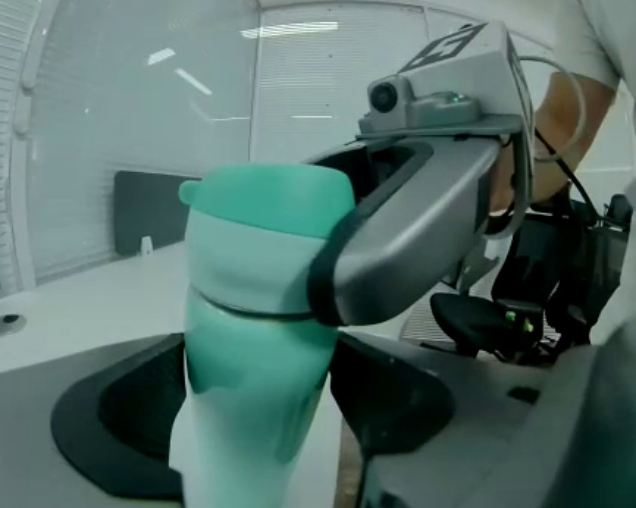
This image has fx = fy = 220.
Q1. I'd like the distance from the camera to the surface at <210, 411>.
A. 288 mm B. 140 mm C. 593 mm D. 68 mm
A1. D

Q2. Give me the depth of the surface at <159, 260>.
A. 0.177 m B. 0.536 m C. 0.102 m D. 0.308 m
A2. B

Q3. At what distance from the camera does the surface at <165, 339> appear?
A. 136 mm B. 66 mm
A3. B

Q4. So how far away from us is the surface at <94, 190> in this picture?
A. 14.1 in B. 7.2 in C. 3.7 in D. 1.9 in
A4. A

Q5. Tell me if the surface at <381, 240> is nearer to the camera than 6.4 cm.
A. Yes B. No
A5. A

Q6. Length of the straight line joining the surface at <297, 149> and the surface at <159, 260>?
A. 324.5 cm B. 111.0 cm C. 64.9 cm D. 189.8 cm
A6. B

